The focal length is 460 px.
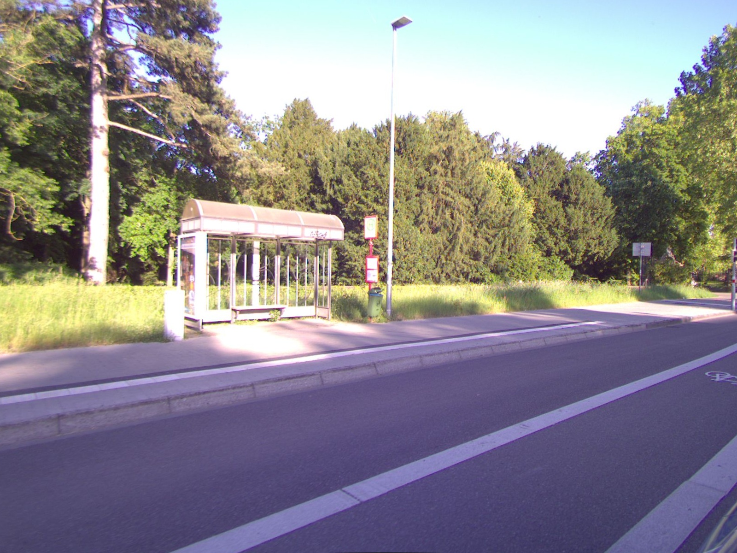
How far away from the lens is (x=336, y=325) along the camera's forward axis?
11.7 metres

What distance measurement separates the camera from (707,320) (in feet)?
52.2

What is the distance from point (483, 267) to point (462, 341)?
33.2 metres

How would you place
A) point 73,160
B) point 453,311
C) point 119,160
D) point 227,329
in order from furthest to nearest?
point 119,160
point 73,160
point 453,311
point 227,329

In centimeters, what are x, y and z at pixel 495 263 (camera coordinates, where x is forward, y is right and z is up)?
(4213, 1187, 115)

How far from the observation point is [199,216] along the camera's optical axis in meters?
10.4

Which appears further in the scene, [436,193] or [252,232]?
[436,193]

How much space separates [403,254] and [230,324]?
25.5 metres

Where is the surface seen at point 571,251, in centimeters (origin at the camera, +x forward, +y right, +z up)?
(4687, 2125, 253)

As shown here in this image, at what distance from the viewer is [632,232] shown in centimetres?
5749

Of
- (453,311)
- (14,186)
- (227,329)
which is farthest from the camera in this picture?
(14,186)

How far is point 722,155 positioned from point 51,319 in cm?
4701

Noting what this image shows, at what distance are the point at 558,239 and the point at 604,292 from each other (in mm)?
25142

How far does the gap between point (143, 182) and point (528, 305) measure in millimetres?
33953

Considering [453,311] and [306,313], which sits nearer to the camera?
[306,313]

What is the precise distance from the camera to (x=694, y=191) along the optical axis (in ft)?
215

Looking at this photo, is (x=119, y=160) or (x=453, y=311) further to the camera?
(x=119, y=160)

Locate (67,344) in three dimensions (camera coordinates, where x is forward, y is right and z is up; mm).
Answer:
(8528, -5435, -1174)

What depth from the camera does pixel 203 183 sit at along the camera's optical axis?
1404 inches

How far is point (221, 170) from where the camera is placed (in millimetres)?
31274

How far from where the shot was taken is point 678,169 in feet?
219

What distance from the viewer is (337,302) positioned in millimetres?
14539

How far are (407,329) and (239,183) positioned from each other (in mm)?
24924
